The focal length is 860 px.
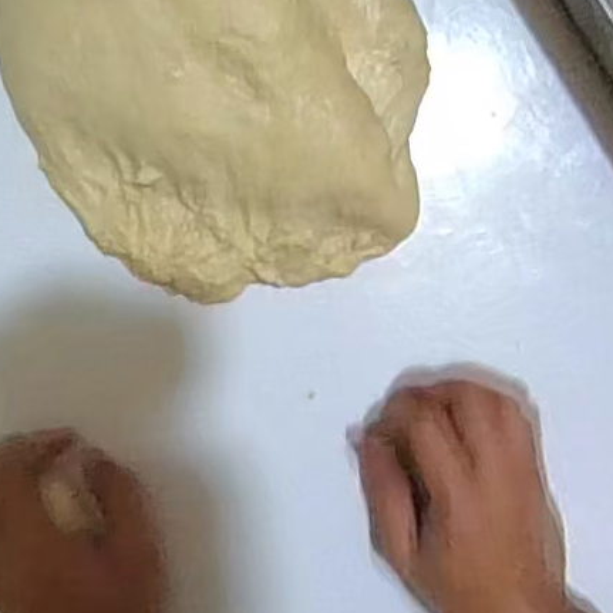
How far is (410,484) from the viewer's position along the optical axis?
467mm

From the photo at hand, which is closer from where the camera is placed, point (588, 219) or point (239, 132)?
point (239, 132)

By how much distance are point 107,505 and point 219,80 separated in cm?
23.0

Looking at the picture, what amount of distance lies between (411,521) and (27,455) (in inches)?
8.01

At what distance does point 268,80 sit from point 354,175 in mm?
66

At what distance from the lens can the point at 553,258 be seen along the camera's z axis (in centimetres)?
49.9

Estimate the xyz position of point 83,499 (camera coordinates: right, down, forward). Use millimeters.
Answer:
(-118, 102, 458)

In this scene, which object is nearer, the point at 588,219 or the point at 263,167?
the point at 263,167

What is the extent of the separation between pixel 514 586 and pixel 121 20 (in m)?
0.337

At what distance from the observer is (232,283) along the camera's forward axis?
0.472 meters

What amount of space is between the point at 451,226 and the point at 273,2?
0.169m

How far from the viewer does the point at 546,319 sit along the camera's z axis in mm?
505

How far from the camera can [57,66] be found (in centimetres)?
42.7

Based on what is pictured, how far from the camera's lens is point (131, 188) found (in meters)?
0.457

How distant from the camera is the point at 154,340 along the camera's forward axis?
1.707 feet

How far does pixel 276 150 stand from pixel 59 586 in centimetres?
24.6

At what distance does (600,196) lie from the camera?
48.7cm

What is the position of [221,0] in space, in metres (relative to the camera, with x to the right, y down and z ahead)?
(-0.042, -0.151, 0.413)

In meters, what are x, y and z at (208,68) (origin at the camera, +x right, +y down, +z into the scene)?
(-0.049, -0.119, 0.421)

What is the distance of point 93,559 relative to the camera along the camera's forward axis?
0.442 metres
